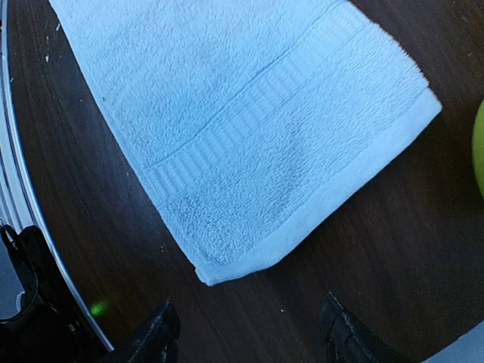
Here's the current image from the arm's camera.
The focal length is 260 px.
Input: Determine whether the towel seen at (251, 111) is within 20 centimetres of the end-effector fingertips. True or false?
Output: True.
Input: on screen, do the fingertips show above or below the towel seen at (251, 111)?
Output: Below.
